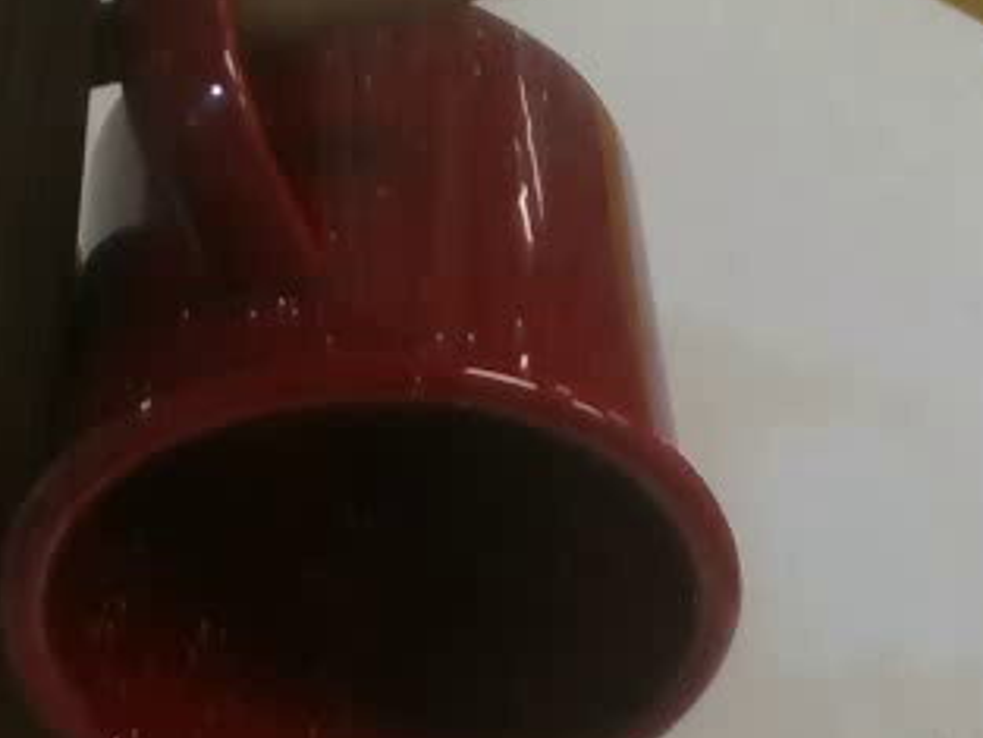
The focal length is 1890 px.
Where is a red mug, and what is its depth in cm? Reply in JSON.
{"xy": [372, 551], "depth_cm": 30.9}
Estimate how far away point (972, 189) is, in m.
0.466
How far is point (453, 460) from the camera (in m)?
0.317
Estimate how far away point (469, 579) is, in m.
0.305
